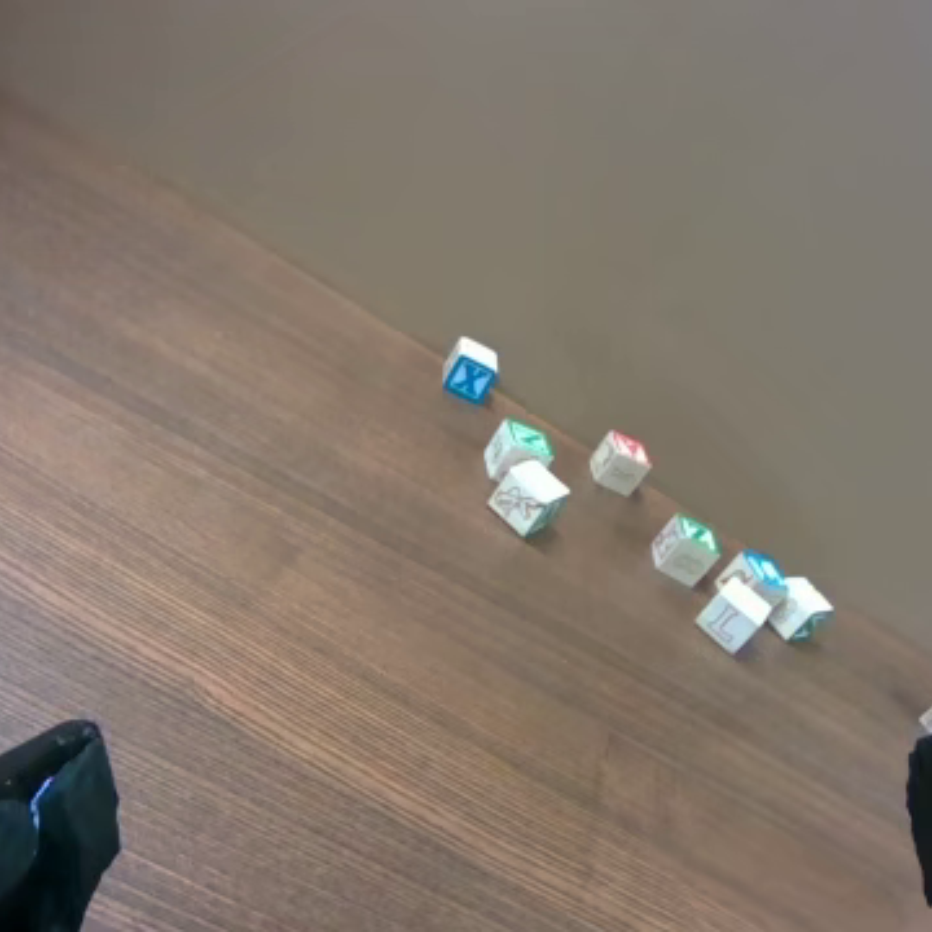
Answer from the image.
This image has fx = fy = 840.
How far does the plain pale wooden cube at (736, 612) sit from the gripper fingertips (centimeters)? Just the number.
43

